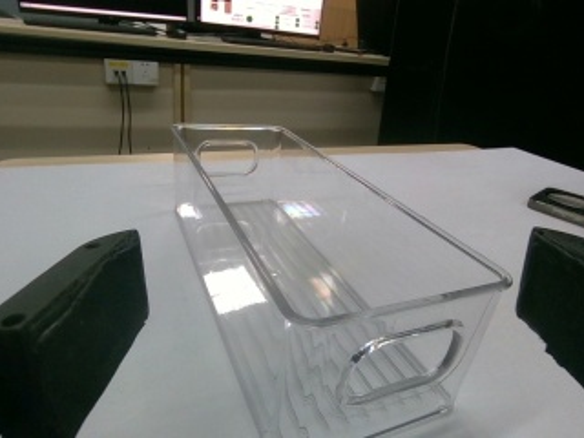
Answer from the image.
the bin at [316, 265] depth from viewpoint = 29 cm
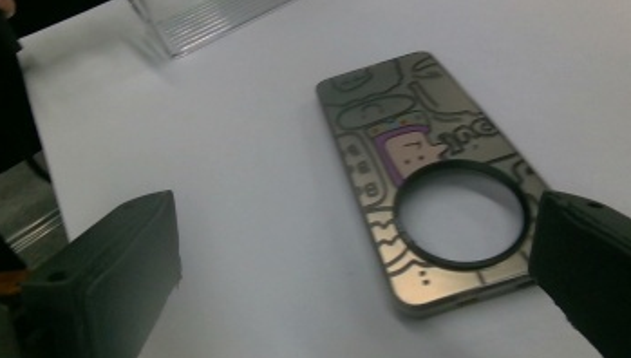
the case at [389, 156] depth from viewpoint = 20 cm
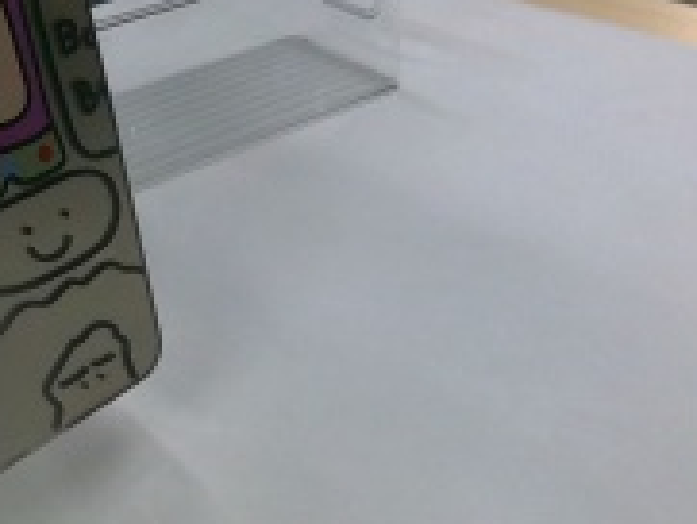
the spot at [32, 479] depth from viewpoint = 22 cm
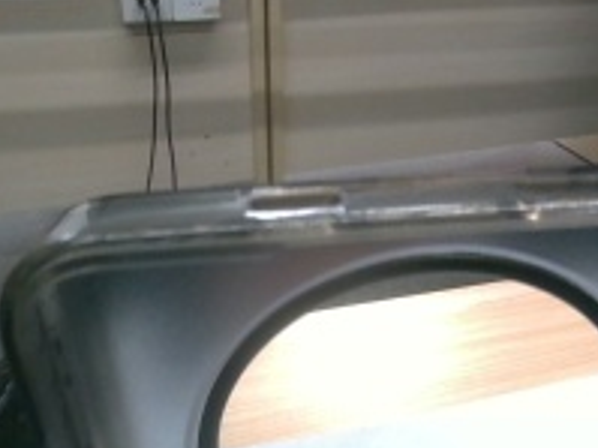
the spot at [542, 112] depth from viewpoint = 158 cm
